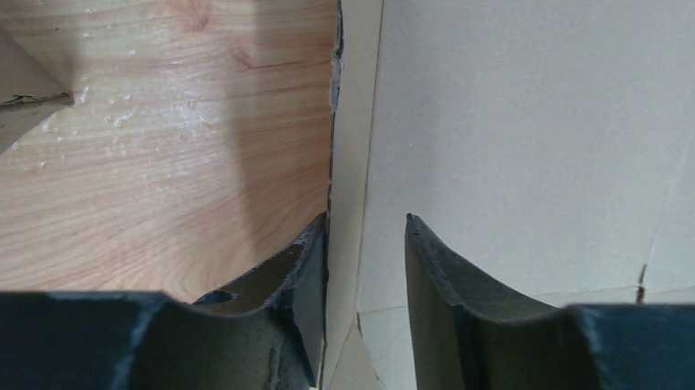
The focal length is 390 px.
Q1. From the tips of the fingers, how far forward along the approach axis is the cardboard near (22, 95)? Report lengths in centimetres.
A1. 0.6 cm

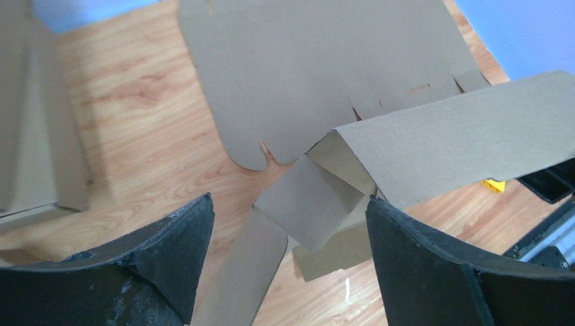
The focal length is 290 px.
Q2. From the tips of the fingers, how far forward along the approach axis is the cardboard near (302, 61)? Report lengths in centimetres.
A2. 41.2 cm

